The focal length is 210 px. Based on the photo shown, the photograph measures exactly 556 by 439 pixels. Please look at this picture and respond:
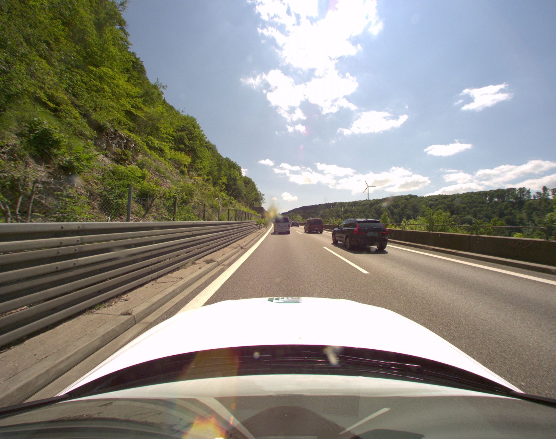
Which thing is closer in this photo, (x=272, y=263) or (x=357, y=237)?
(x=272, y=263)

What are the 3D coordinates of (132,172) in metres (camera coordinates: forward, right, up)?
(8.93, -6.40, 1.94)

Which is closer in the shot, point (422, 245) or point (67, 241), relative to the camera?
point (67, 241)

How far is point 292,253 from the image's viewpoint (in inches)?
382

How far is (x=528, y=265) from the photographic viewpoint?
6.21m

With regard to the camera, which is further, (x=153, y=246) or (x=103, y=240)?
(x=153, y=246)

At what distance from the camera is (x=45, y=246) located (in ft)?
8.39

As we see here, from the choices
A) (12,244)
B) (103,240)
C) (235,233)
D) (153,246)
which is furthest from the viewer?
(235,233)

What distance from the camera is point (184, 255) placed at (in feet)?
20.7

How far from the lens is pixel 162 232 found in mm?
5038

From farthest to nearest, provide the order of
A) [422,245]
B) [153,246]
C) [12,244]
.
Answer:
[422,245] → [153,246] → [12,244]

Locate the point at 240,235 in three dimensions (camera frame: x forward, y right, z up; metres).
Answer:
(14.84, -2.96, -1.19)

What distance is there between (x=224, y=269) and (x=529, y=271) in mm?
8831

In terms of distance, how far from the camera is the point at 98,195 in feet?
22.5

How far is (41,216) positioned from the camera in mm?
4962

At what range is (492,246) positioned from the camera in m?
7.91

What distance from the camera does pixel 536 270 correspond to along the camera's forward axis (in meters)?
5.94

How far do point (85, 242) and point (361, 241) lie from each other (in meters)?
9.32

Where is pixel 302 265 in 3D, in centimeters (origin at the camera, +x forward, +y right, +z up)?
(715, 70, -158)

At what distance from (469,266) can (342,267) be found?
4115 mm

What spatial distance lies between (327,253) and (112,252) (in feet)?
25.5

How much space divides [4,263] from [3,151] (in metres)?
4.30

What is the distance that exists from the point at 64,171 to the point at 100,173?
8.35 ft
